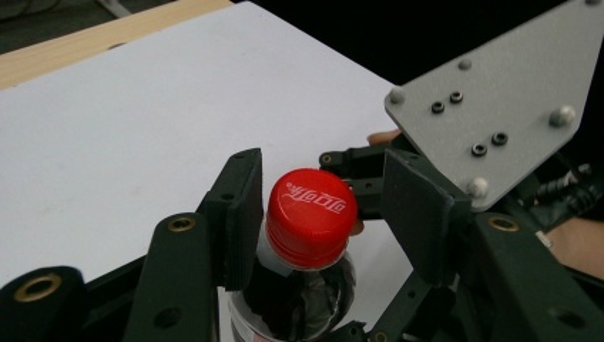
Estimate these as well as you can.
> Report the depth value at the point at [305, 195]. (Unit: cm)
The range from the camera to the point at [305, 195] is 11.0 cm.
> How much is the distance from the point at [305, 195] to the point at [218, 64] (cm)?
A string stretched from the point at [305, 195] to the point at [218, 64] would measure 40.5 cm.
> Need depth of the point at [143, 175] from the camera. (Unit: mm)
The z-distance from the camera to the point at [143, 175] is 327 mm.
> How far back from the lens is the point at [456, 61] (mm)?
The point at [456, 61] appears at a camera distance of 115 mm.
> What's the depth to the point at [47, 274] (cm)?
From the lens, the point at [47, 274] is about 5.8 cm away.
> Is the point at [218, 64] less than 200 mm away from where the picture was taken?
No.
